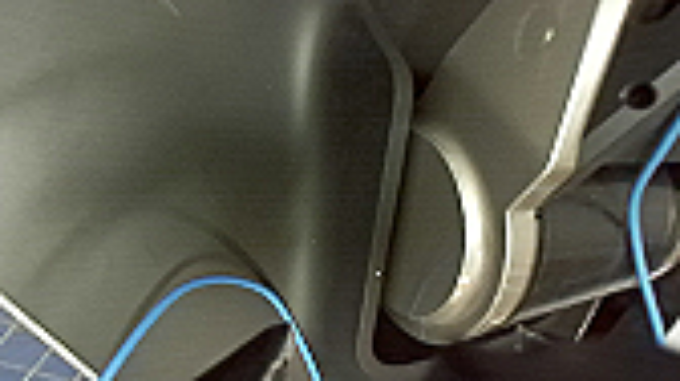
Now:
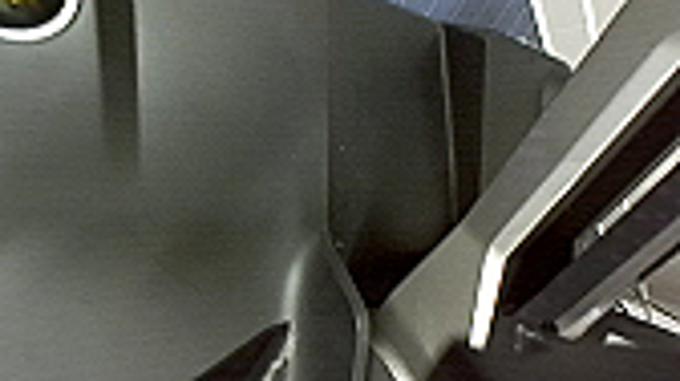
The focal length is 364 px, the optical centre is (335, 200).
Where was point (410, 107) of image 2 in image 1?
out of view
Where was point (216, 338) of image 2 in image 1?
[205, 97]
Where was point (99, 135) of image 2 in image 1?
out of view
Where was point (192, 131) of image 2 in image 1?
out of view
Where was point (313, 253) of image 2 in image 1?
[342, 8]
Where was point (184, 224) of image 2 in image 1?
out of view
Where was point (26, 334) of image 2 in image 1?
out of view
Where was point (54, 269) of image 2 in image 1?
out of view
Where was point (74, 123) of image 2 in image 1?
out of view
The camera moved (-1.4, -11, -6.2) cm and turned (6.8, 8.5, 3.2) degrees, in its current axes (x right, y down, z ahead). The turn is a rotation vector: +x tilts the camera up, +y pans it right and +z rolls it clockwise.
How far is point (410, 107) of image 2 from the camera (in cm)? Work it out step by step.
In image 1: out of view, so can't triangulate
Depth by eye ≈ 36.1 cm
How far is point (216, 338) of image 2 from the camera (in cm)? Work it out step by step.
In image 1: (205, 97)
Lens distortion: small
Corrected for the turn = (205, 97) rotated by (-6.8, -8.5, -3.2) degrees = (140, 146)
Disparity in y = 146 - 338 = -192 px
Pixels from centre = 146 - 200 = -54 px
Depth = (focal length · move down - pixels from centre · move ahead) / disparity = (364 · (-11) - (-54) · (-6.2)) / (-192) = (-4004 - 334.8) / (-192) = -4338.8 / (-192) = 22.6 cm
